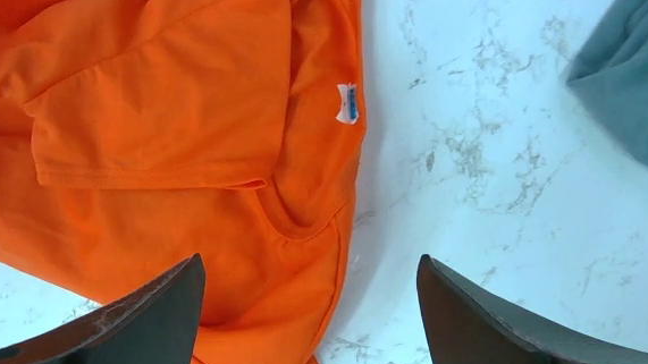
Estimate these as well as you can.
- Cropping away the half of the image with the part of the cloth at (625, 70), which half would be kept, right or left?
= left
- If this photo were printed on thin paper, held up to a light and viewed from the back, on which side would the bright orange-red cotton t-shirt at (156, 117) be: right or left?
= right
